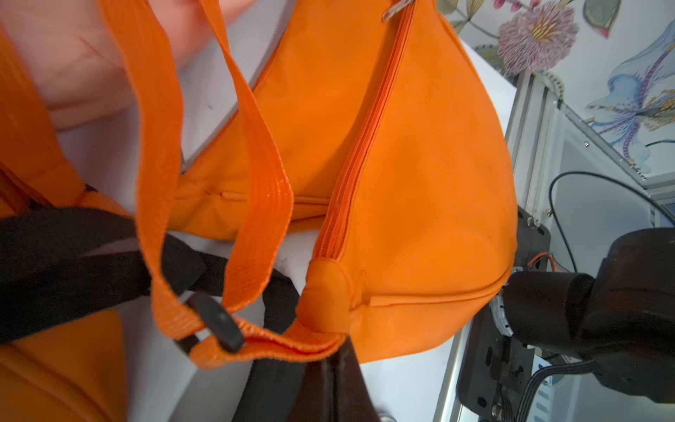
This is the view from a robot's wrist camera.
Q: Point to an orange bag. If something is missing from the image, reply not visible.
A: x=419, y=183
